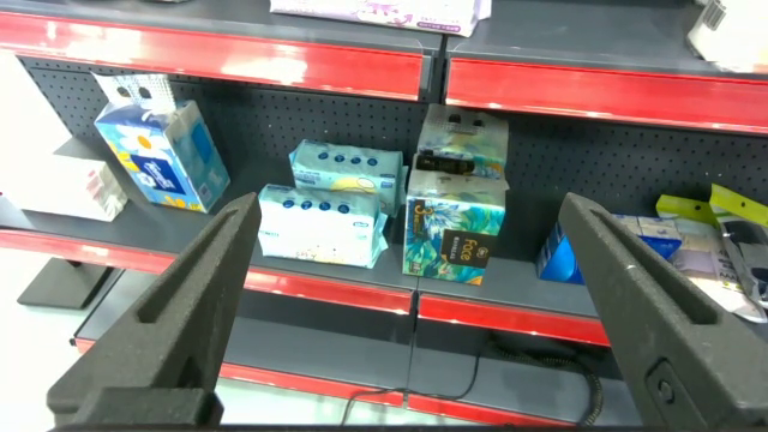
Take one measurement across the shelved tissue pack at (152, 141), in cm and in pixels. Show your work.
True span ≈ 17.3 cm
Endpoints: (121, 164), (198, 109)
Apparent span = √((198 - 121)² + (164 - 109)²) = 95 px
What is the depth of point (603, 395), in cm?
87.1
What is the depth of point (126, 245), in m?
0.714
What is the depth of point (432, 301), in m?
0.636
